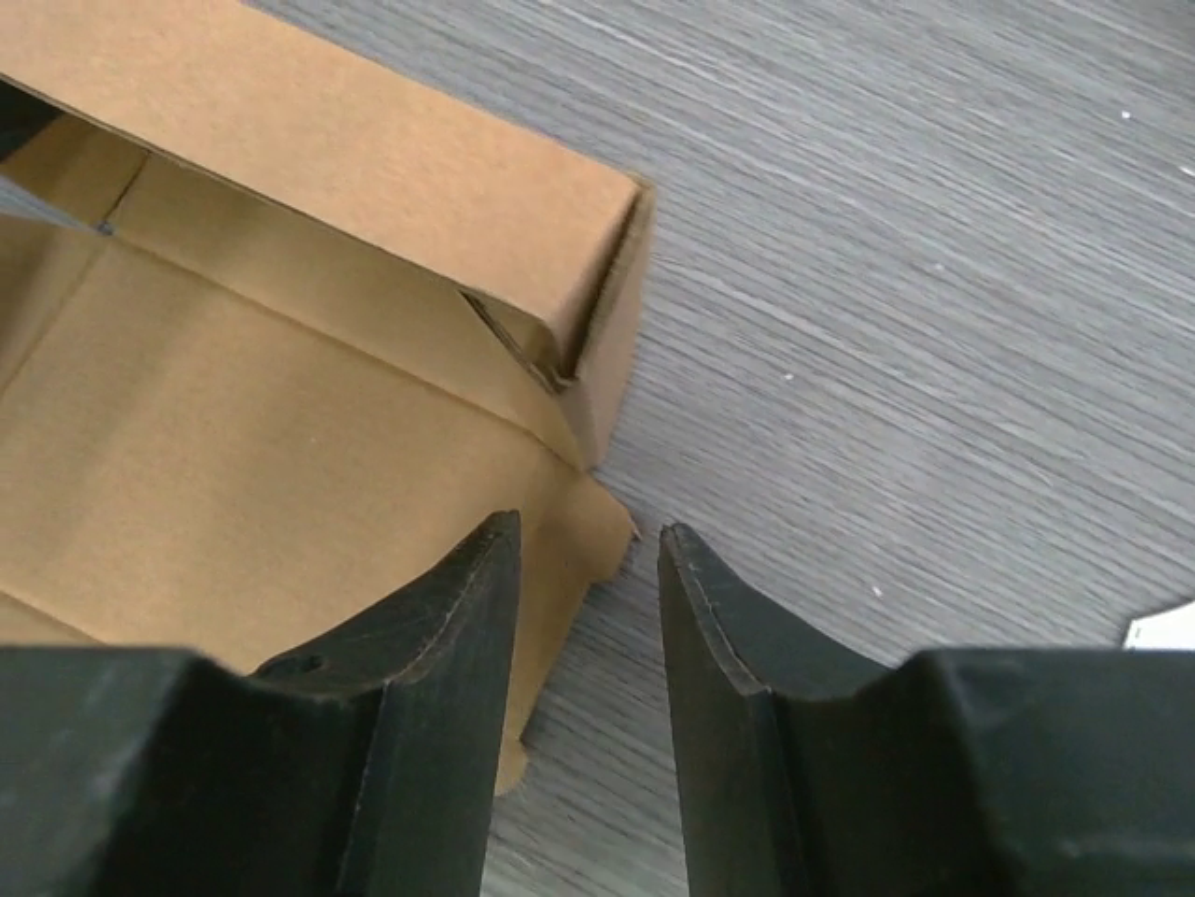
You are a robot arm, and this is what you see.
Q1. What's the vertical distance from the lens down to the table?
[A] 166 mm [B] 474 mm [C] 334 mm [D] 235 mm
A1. A

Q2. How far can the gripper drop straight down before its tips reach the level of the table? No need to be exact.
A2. 16 mm

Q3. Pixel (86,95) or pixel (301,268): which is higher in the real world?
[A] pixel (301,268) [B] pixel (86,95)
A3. B

